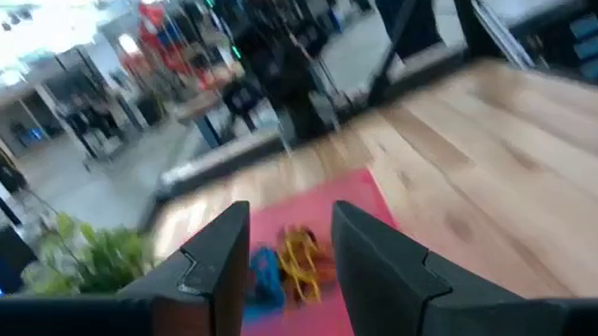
How far are the tips of the gripper jaws from the small plant? Round it.
Answer: around 38 centimeters
